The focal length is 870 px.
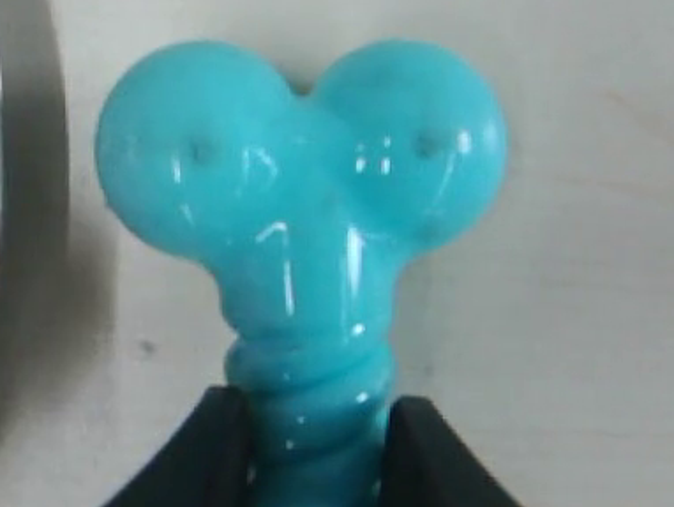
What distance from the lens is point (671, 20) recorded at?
142 millimetres

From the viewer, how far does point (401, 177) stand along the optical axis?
0.115 metres

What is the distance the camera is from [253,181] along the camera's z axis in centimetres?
11.1

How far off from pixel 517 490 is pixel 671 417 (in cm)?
2.9

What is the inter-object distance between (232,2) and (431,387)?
0.238ft

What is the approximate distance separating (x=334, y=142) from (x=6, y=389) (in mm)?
76

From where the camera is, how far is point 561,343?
150 millimetres

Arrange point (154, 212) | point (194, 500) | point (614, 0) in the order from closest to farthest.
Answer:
point (194, 500) < point (154, 212) < point (614, 0)

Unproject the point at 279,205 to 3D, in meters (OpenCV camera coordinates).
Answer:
(-0.008, -0.006, 0.113)

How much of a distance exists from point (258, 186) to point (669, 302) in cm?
7.7

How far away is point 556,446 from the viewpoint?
0.152 meters

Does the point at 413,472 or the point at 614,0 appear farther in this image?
the point at 614,0

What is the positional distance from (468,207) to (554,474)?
59 millimetres

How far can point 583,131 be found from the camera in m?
0.145

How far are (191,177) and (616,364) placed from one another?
0.082 metres

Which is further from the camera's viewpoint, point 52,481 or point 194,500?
point 52,481

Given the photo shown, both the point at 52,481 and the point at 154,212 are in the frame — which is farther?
the point at 52,481

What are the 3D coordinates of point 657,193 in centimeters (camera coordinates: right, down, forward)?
(5.3, -1.0, 14.6)

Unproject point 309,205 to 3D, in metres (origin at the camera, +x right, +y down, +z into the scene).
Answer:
(-0.004, -0.006, 0.114)

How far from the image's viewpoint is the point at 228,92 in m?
0.112

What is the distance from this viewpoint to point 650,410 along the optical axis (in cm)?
15.2

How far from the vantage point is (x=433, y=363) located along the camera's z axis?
0.150m

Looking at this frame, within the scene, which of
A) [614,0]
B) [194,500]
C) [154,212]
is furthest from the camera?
[614,0]
